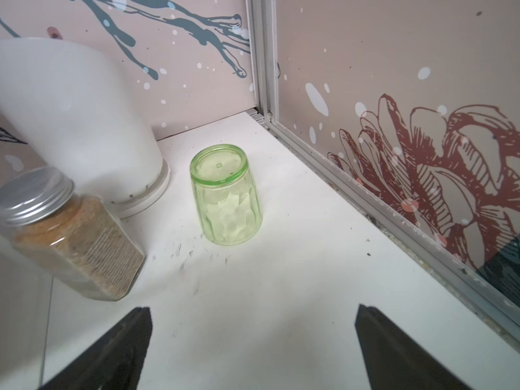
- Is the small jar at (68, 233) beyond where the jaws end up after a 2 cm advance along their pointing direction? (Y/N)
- Y.
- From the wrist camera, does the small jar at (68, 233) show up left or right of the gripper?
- Left.
